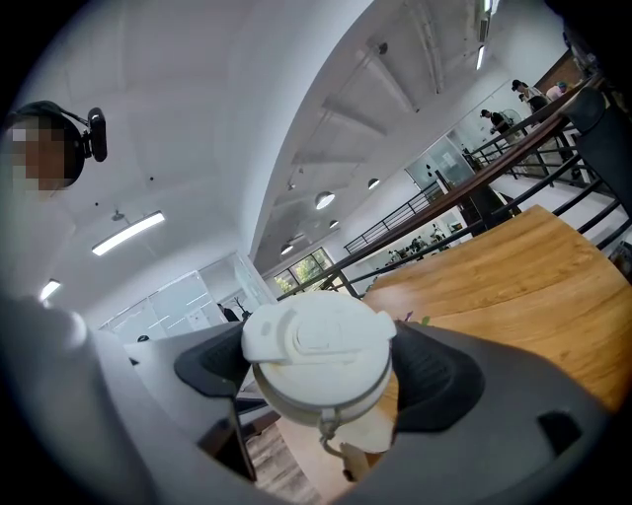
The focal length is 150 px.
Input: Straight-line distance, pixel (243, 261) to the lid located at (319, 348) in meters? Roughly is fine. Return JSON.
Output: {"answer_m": 3.2}
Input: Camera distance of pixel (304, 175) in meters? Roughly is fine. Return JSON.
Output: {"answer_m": 3.7}
